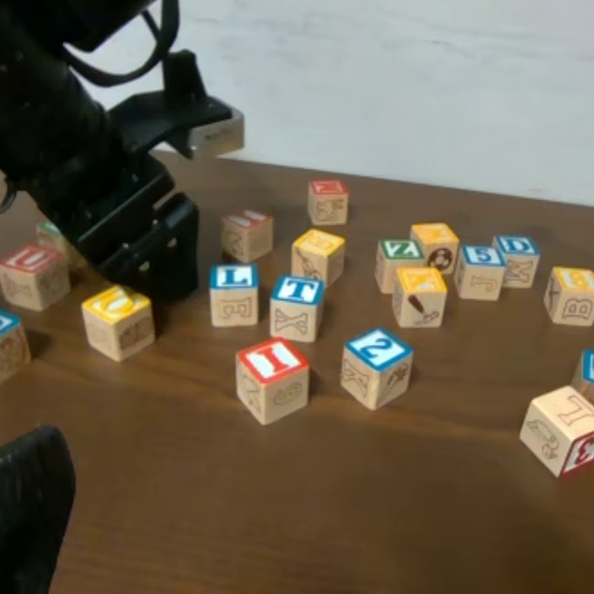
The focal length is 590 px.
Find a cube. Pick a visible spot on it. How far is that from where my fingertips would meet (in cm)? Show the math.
Where the fingertips would meet: pixel (358, 482), depth ≈ 9.5 cm
Cube: pixel (567, 425), depth ≈ 29.8 cm
Ahead = object depth - fingertip depth = 29.8 - 9.5 = 20.3 cm
Right of the fingertips ≈ 10.7 cm
Down from the fingertips ≈ 4.6 cm
Total distance = sqrt(ahead^2 + right^2 + down^2) = sqrt(20.3^2 + 10.7^2 + 4.6^2) = 23.4 cm
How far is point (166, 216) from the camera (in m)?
0.346
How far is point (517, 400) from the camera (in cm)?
35.2
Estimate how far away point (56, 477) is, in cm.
8.8
